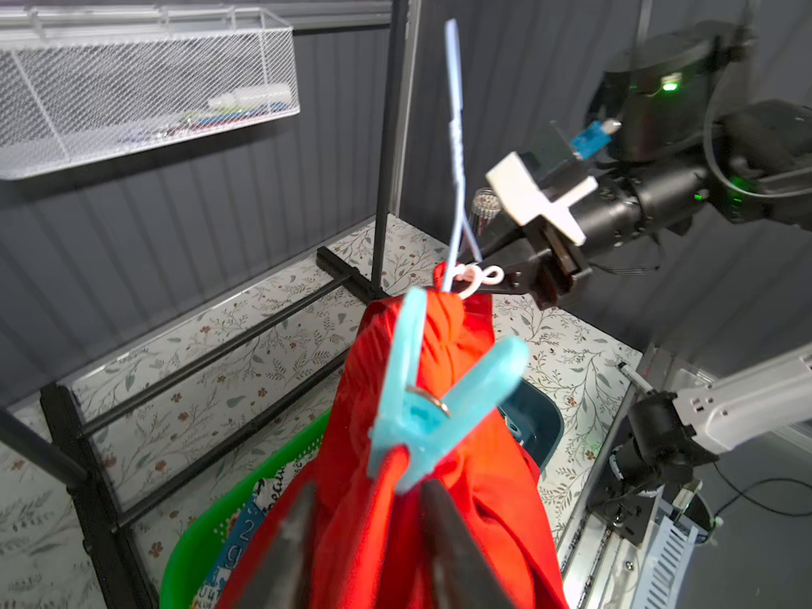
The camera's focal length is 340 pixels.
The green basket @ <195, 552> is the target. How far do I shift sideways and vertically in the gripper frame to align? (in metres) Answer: You'd move 0.185 m to the left and 0.297 m down.
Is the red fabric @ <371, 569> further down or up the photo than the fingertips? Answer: The red fabric @ <371, 569> is further down in the photo.
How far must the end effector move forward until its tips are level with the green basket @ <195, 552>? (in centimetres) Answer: I'd say 15.0 cm.
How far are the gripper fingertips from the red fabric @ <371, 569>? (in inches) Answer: Close to 1.0 in.
